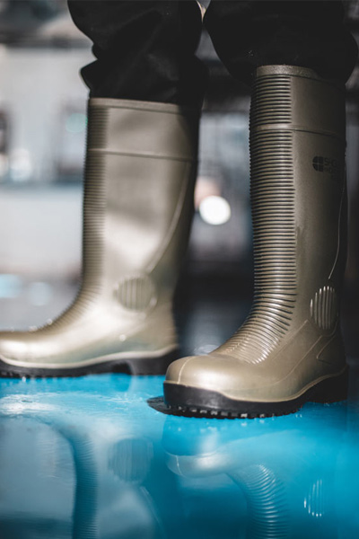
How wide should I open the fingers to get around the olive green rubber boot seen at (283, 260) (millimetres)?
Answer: 94 mm
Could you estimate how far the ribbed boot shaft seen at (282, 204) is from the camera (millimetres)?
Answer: 1082 mm
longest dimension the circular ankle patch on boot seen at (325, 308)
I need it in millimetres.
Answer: 47 mm
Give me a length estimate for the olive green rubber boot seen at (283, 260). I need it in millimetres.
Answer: 376 mm
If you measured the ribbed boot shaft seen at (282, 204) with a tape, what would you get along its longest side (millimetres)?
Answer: 317 mm
